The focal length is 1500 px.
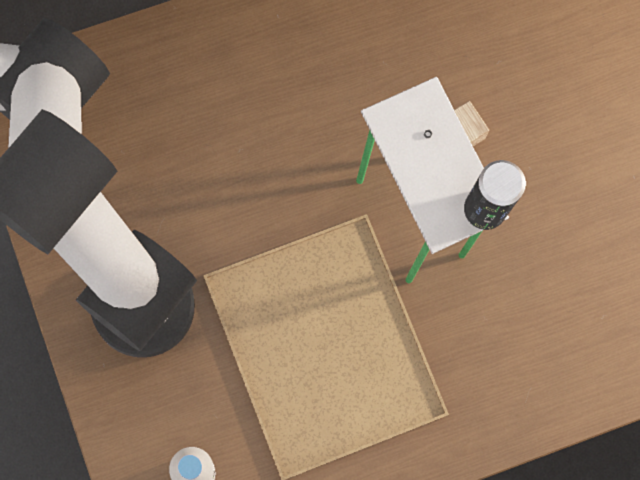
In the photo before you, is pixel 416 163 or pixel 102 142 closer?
pixel 416 163

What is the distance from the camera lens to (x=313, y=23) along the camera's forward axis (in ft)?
7.129

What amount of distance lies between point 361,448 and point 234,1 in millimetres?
670

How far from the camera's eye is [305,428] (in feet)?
6.704

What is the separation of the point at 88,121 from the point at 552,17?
69.0 cm

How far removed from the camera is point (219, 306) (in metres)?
2.075

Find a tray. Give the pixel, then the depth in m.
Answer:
(325, 347), 2.069 m

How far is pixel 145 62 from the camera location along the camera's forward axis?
2.149 m

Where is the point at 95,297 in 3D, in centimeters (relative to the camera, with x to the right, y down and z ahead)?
(-28.5, 7.3, 189.8)

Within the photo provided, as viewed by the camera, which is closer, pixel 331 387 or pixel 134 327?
pixel 134 327

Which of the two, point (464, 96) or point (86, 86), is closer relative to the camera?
point (86, 86)

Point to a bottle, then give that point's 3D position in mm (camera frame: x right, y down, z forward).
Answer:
(192, 465), at (-161, 284, 1887)

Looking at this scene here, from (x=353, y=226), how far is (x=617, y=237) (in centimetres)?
37.5

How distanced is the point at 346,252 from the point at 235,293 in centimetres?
16.6

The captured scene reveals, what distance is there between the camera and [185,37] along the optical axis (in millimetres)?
2160

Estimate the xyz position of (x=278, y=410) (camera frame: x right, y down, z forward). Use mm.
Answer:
(-57, 233, 2047)

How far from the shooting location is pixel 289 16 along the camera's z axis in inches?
85.57

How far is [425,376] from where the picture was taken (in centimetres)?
206.6

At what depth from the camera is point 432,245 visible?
181.1 centimetres
